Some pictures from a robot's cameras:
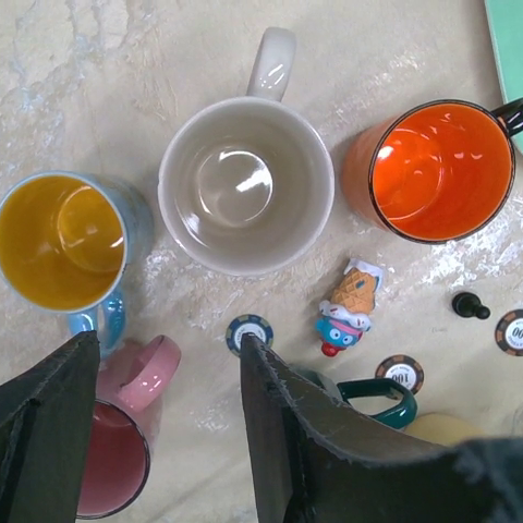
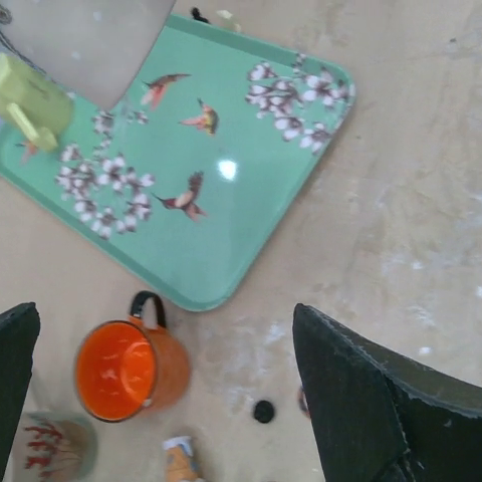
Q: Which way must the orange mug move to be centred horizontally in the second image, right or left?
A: right
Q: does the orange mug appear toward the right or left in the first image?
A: right
